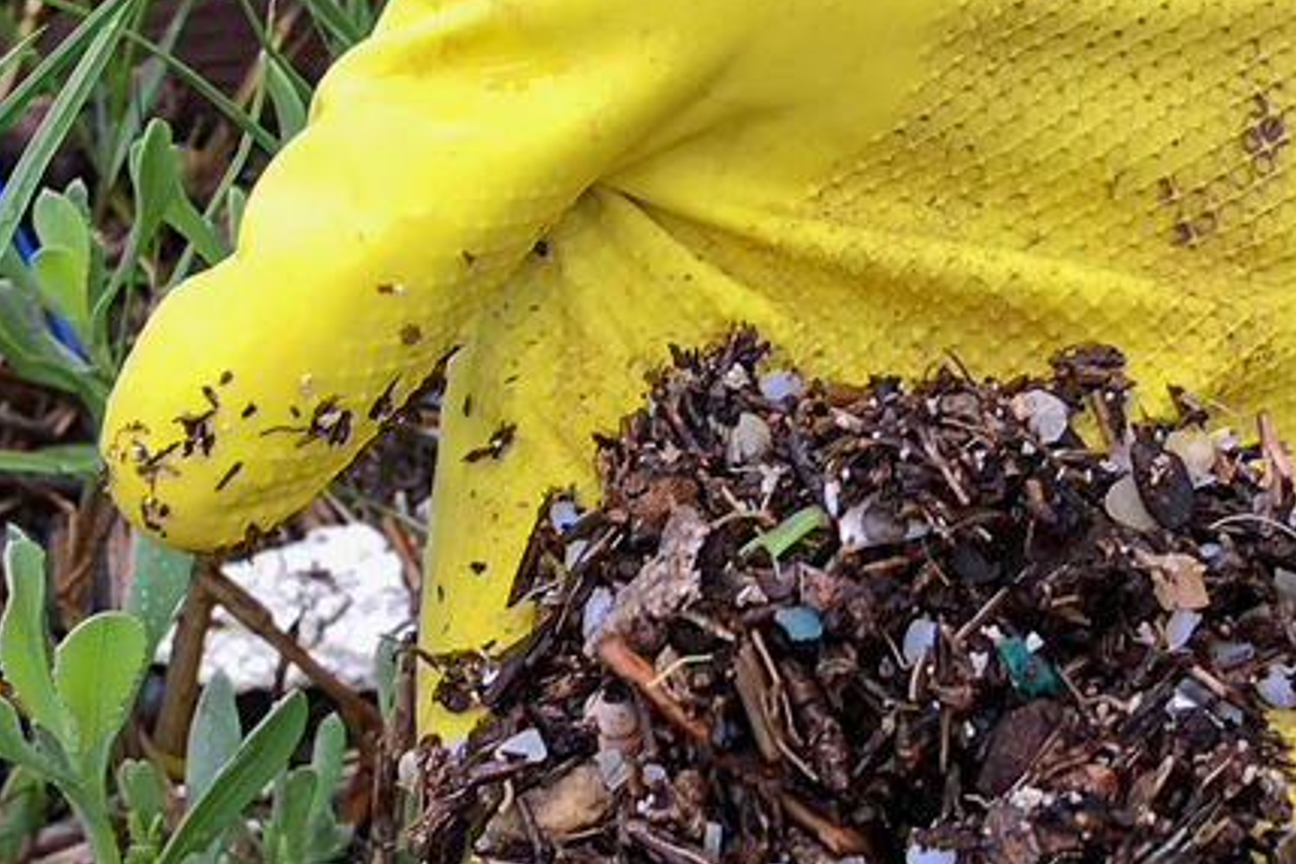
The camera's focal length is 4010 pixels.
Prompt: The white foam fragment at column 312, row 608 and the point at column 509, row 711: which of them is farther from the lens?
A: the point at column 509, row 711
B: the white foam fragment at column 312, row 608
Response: B

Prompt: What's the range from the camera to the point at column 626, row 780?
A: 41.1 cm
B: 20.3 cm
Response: A

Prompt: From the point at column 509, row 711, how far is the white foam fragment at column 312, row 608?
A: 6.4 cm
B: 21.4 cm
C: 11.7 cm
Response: C

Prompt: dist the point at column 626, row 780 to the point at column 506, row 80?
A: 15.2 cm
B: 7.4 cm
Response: B

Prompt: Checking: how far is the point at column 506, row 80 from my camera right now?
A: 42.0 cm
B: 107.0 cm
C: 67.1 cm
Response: A

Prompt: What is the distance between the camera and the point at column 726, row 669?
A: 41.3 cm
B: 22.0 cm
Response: A

